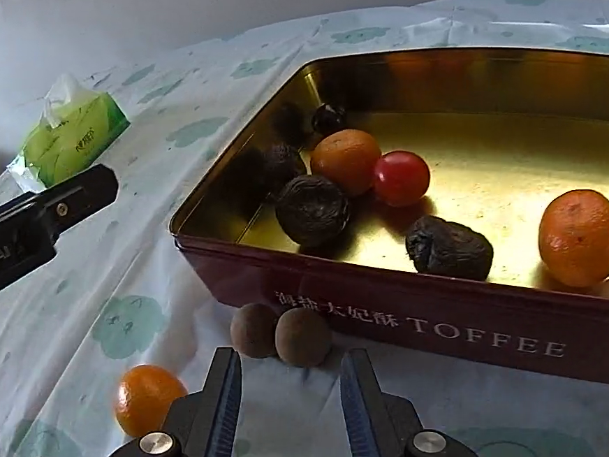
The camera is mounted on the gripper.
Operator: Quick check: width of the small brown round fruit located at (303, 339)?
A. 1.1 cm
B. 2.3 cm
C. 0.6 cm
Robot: B.
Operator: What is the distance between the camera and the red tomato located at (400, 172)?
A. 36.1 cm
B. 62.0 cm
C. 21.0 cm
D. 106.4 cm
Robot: C.
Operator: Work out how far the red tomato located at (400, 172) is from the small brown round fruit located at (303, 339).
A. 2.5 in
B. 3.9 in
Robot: B.
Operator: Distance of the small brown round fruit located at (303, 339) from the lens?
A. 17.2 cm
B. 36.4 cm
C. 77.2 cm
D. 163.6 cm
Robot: A.
